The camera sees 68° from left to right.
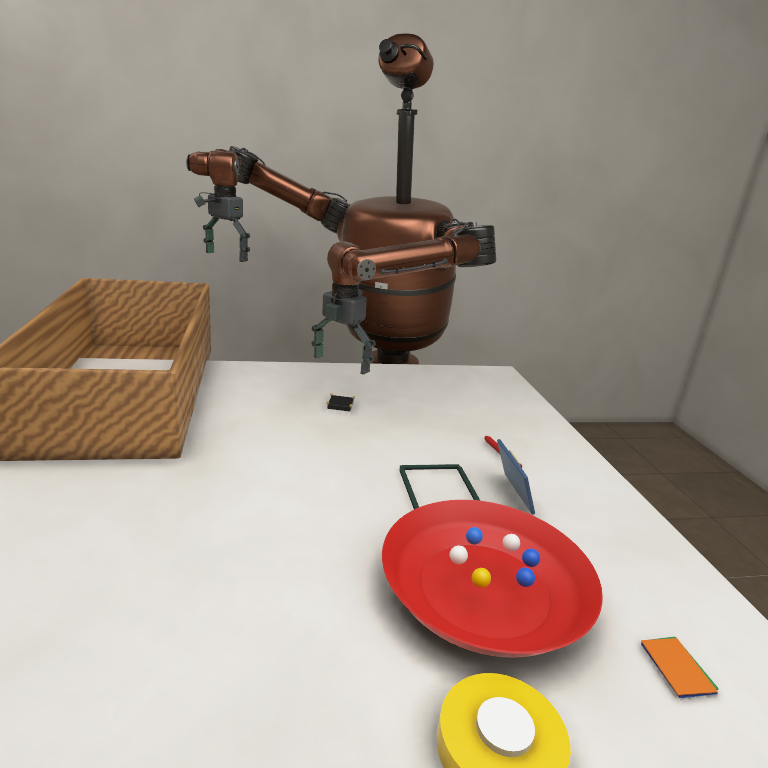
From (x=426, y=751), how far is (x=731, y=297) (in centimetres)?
311.8

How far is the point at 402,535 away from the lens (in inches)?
37.98

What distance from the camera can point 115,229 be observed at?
8.144ft

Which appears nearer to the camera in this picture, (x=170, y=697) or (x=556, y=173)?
(x=170, y=697)

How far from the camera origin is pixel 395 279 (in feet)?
6.08

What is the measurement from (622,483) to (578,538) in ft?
0.87

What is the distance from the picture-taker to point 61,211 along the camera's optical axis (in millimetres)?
2416

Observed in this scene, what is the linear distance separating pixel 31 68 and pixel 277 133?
946 mm

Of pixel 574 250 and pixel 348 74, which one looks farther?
pixel 574 250

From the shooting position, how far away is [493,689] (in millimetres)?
711

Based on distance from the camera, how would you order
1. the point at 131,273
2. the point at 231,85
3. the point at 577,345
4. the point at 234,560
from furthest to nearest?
1. the point at 577,345
2. the point at 131,273
3. the point at 231,85
4. the point at 234,560

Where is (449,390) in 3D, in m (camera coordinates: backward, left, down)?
(-1.646, -0.189, 0.019)

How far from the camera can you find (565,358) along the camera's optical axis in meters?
3.16

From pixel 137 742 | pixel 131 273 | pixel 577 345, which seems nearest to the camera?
pixel 137 742

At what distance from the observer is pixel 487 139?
2.61 metres

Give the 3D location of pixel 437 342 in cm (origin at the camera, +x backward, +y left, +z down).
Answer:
(-297.9, -27.9, -21.7)

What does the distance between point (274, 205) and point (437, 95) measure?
86.2cm

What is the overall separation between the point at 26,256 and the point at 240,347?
977 millimetres

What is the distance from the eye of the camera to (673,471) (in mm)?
2916

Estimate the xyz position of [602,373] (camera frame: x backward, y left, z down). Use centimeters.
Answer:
(-324.2, -124.2, -6.0)

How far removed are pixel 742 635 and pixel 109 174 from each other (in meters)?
2.61

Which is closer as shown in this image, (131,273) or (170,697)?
(170,697)

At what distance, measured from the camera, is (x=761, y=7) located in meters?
2.59
